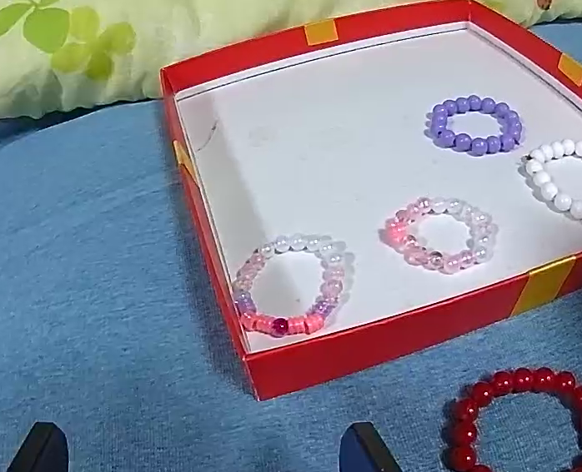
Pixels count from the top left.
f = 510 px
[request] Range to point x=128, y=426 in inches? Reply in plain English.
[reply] 7.4 inches or so.
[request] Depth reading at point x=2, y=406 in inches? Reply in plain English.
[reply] About 7.9 inches.
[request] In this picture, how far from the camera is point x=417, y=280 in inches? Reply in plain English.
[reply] It's 8.7 inches away.
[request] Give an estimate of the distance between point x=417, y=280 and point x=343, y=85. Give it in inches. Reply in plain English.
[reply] Around 7.0 inches, point to point.
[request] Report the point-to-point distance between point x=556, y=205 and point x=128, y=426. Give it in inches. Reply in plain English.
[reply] Somewhere around 9.0 inches.
